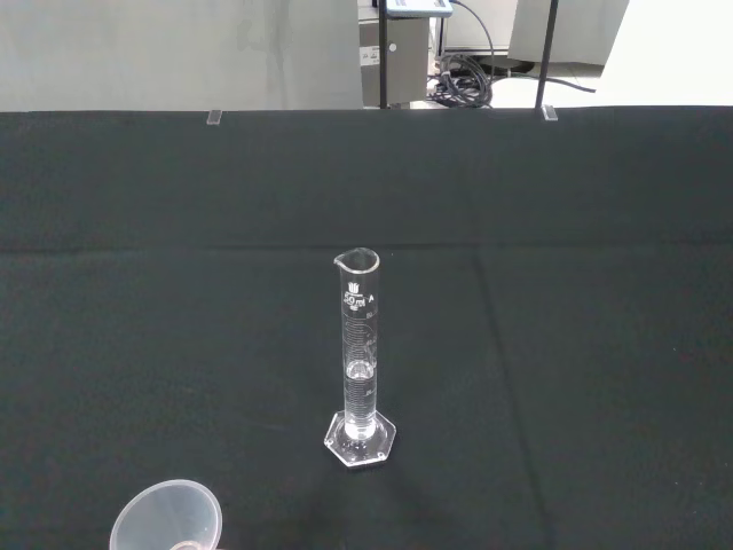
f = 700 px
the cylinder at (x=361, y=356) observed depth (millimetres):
523
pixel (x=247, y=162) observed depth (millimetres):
942
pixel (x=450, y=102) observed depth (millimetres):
2509
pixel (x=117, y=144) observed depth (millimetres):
975
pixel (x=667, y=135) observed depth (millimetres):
1003
